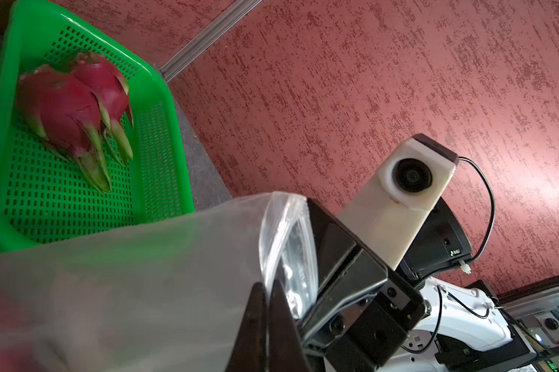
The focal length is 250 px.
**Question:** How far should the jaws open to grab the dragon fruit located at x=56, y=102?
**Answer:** Looks like 9.3 cm.

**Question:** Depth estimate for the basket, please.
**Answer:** Its depth is about 33.0 cm.

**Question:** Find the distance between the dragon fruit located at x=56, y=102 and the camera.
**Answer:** Looks like 33.4 cm.

